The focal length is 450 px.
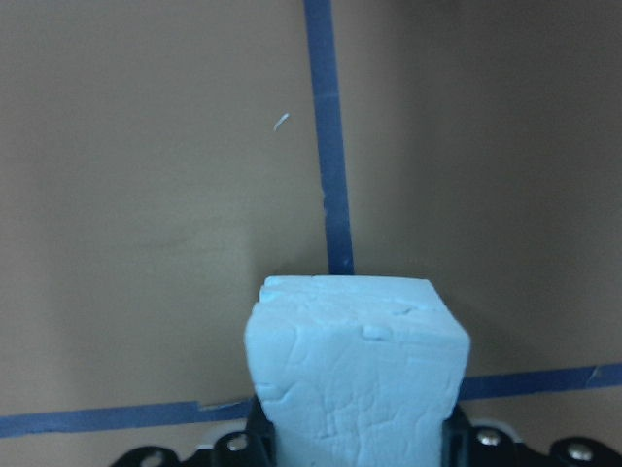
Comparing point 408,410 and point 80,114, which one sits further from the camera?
point 80,114

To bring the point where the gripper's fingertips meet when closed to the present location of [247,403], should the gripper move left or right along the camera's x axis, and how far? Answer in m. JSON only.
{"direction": "left", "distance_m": 0.040}

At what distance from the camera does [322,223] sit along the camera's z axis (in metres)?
0.174

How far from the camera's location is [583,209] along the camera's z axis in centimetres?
17.3

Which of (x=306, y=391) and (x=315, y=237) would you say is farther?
(x=315, y=237)

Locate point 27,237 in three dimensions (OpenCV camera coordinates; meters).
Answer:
(-0.112, 0.001, 0.176)

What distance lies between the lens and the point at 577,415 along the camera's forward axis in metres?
0.185

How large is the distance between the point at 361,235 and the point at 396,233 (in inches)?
0.53

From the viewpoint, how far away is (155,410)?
186 mm

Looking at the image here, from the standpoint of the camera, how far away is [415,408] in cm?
12.3

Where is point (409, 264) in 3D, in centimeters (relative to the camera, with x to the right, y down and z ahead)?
(3.8, 1.1, 17.6)

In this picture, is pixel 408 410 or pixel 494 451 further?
pixel 408 410

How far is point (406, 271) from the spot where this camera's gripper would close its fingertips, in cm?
5.2

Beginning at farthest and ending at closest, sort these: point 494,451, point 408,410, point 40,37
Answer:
point 40,37 > point 408,410 > point 494,451

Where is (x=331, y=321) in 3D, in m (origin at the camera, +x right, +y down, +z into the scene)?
(0.005, 0.024, 0.124)

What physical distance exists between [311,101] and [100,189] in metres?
0.087

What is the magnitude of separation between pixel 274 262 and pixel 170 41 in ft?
0.295

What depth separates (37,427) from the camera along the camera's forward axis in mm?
187

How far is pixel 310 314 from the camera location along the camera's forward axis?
0.422 feet

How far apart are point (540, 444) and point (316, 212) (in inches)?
5.30

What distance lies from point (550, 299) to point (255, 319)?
121mm

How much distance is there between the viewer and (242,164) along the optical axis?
0.171 meters

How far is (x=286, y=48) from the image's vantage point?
0.164 meters

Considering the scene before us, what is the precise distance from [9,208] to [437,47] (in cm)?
17.3

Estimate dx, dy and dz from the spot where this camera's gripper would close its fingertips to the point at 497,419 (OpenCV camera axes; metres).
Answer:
(0.063, 0.019, 0.026)

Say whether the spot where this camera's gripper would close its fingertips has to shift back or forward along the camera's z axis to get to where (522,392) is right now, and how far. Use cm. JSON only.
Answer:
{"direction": "forward", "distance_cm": 2.4}

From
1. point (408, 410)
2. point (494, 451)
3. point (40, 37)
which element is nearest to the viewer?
point (494, 451)
